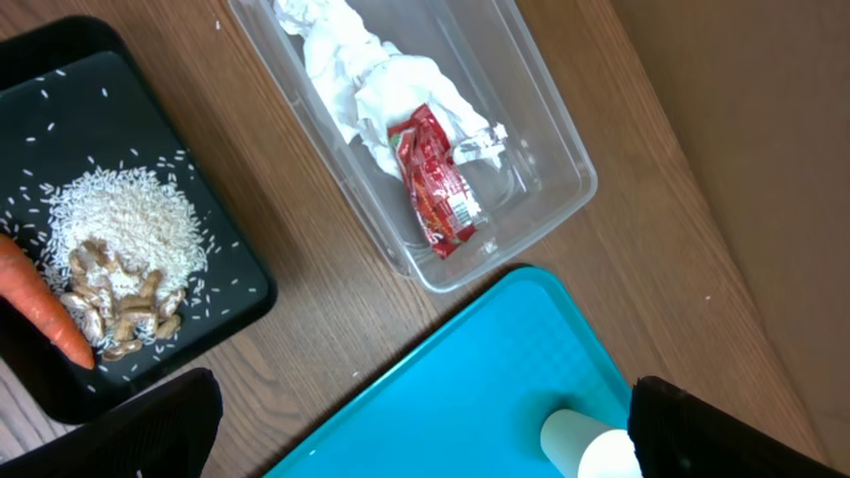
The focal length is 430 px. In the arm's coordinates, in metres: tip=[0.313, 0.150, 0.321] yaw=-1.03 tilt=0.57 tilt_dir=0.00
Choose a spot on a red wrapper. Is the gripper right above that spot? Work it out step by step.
Red wrapper: at (446, 207)
Where the gripper would land: (316, 283)
Gap right in the image ≈ 0.112 m
Gap up in the image ≈ 0.070 m
Image right, in the arm's axes = (cos(yaw), sin(yaw)) = (cos(-1.03), sin(-1.03)) = (0.515, -0.857)
Image up, in the arm's axes = (-sin(yaw), cos(yaw)) = (0.857, 0.515)
Move = gap right · image right + gap up · image up = 0.112 · (0.515, -0.857) + 0.070 · (0.857, 0.515) = (0.118, -0.060) m
Goal = tip + move = (0.313, 0.150) + (0.118, -0.060) = (0.431, 0.090) m
Distance to move = √(0.118² + (-0.060)²) = 0.132 m
Lined up (within 0.02 m)? 0.132 ≥ 0.02, so no
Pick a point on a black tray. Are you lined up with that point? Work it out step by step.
Black tray: at (69, 60)
Where the gripper would land: (316, 283)
Gap right in the image ≈ -0.199 m
Gap up in the image ≈ 0.184 m
Image right, in the arm's axes = (cos(yaw), sin(yaw)) = (cos(-1.03), sin(-1.03)) = (0.515, -0.857)
Image up, in the arm's axes = (-sin(yaw), cos(yaw)) = (0.857, 0.515)
Move = gap right · image right + gap up · image up = -0.199 · (0.515, -0.857) + 0.184 · (0.857, 0.515) = (0.055, 0.265) m
Goal = tip + move = (0.313, 0.150) + (0.055, 0.265) = (0.368, 0.415) m
Distance to move = √(0.055² + 0.265²) = 0.271 m
Lined up (within 0.02 m)? 0.271 ≥ 0.02, so no
